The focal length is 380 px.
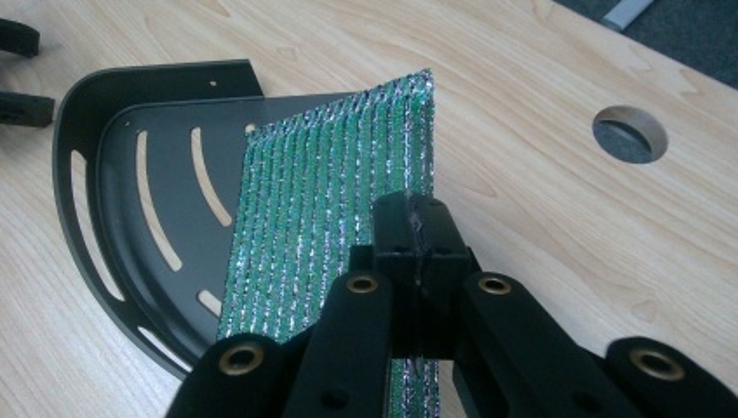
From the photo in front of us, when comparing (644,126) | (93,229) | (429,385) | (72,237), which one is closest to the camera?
(429,385)

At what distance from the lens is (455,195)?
24.8cm

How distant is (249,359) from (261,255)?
9.9cm

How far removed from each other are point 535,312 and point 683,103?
302 millimetres

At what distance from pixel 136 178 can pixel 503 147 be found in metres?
0.26

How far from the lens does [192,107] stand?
28.5cm

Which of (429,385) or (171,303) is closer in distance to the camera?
(429,385)

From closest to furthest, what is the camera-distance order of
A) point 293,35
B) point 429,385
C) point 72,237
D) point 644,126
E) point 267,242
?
point 429,385 < point 267,242 < point 72,237 < point 644,126 < point 293,35

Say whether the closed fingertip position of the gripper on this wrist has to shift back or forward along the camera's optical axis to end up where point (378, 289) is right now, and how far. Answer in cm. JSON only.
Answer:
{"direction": "back", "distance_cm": 4.0}

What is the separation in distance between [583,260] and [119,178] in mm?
310

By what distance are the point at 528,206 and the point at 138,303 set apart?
0.25 meters

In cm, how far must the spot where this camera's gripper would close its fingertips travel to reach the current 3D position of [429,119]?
4.3

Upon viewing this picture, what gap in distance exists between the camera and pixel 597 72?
0.941 feet

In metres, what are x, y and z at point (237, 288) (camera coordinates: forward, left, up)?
(0.157, 0.054, -0.033)

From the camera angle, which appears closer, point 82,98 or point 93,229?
point 93,229

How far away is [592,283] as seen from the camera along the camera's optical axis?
22.1 cm

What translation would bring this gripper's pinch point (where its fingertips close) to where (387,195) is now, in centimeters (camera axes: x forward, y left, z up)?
(0.7, 0.3, 1.1)

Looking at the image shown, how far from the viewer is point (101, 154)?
270mm

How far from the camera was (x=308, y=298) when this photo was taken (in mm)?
132

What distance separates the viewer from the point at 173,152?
10.60 inches

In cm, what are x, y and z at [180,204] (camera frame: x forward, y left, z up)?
(25.2, 12.6, 0.3)

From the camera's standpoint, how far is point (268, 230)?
159mm

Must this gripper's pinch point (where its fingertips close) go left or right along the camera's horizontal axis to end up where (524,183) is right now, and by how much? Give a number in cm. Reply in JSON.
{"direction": "right", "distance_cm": 9.5}

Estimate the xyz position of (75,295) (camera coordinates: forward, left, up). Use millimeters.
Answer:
(230, 179, -53)

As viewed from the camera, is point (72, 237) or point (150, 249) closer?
point (72, 237)

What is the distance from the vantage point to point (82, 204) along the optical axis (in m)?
0.25

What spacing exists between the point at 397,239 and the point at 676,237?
0.768ft
